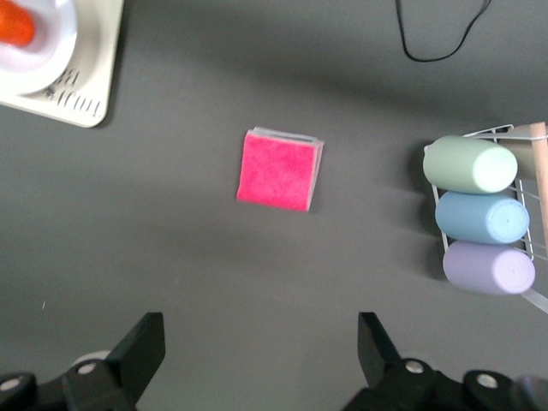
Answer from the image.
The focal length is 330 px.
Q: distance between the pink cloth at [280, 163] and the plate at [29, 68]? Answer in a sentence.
The estimated distance from the plate at [29, 68] to the pink cloth at [280, 163] is 18.0 inches.
